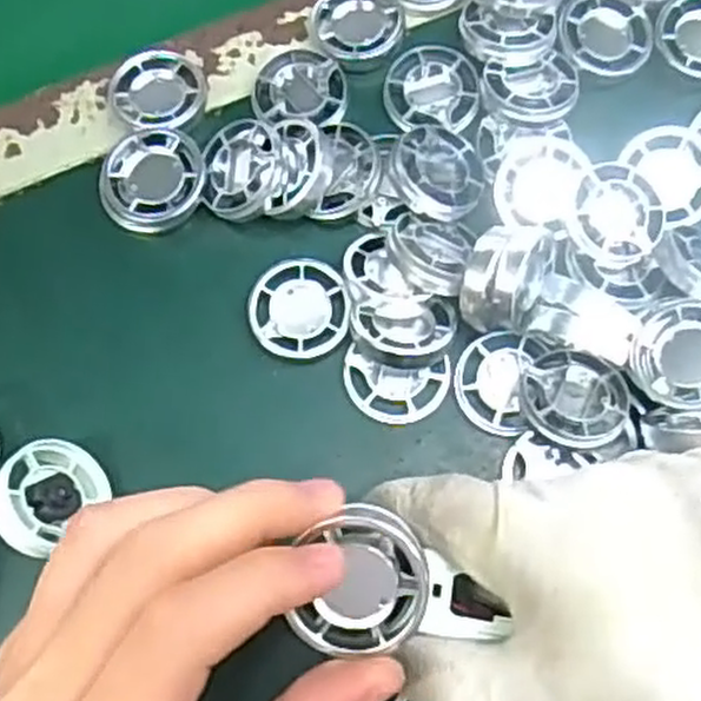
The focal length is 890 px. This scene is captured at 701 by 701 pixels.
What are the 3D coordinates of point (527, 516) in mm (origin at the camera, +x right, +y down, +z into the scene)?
(45, 42, 226)

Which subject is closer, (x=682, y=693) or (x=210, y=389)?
(x=682, y=693)

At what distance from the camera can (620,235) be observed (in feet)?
1.09

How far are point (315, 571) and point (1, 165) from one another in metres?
0.25

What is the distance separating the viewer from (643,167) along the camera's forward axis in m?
0.34

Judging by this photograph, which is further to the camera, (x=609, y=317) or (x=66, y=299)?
(x=66, y=299)

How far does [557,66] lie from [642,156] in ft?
0.17

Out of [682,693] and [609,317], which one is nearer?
[682,693]

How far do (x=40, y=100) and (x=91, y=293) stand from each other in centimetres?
9.2

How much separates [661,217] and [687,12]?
3.87 inches

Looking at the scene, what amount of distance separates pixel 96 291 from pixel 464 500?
0.19m

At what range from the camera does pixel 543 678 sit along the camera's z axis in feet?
0.72

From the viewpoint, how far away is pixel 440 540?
0.792 feet

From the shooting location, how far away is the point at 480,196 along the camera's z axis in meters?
0.35

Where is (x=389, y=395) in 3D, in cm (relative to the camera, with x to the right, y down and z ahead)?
(1.5, 1.7, 33.5)

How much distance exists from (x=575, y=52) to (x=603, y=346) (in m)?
0.13

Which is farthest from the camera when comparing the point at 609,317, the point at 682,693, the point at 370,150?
the point at 370,150

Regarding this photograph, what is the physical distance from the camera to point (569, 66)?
0.36m

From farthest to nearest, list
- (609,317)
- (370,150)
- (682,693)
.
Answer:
(370,150) > (609,317) > (682,693)

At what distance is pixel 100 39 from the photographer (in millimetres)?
405

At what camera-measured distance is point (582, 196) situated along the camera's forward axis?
0.33 m

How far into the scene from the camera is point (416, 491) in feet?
0.83

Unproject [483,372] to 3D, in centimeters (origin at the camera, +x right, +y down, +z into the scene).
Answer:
(5.0, 0.8, 33.4)
